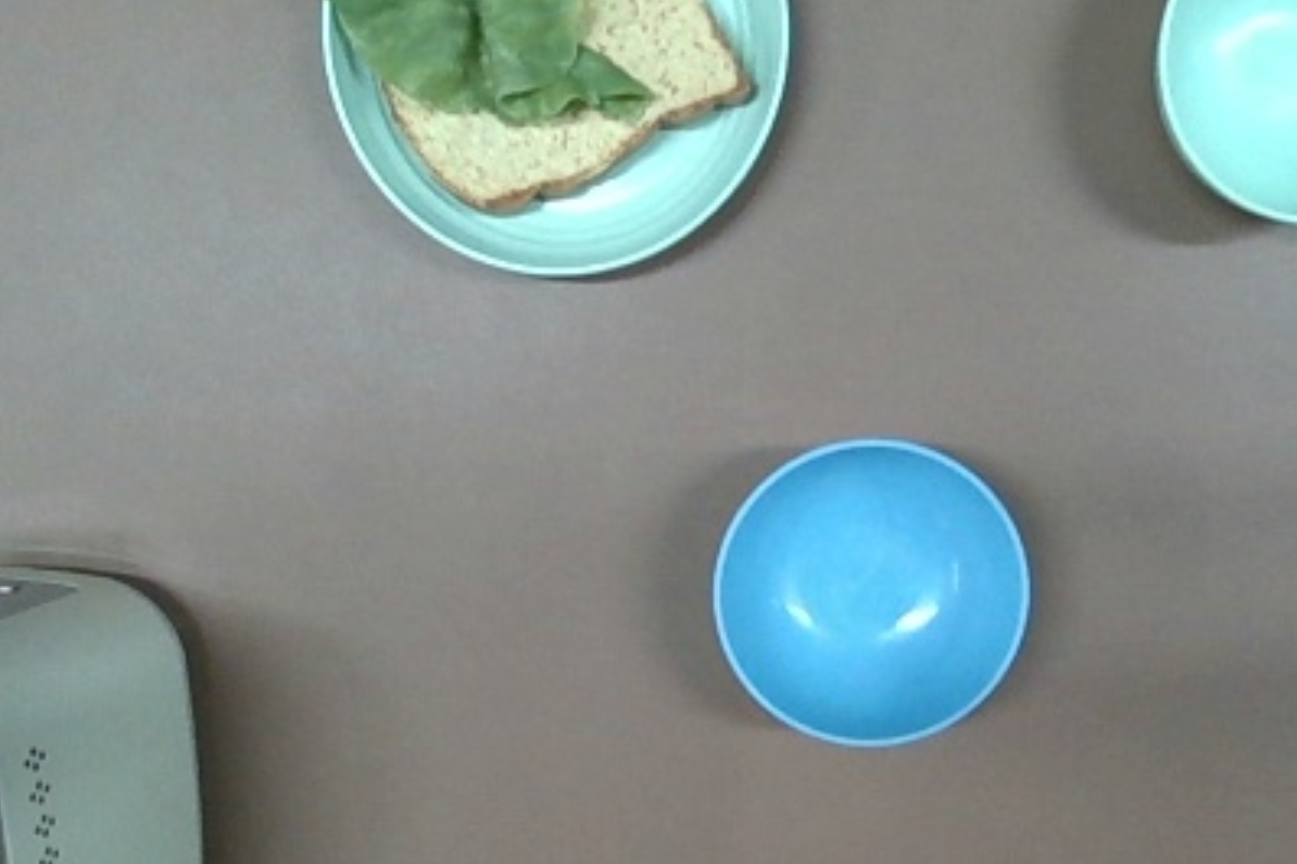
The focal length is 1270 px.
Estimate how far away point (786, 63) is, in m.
0.56
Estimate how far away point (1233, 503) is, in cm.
58.9
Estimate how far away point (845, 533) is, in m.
0.59
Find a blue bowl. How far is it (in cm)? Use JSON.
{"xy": [874, 572], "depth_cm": 59.0}
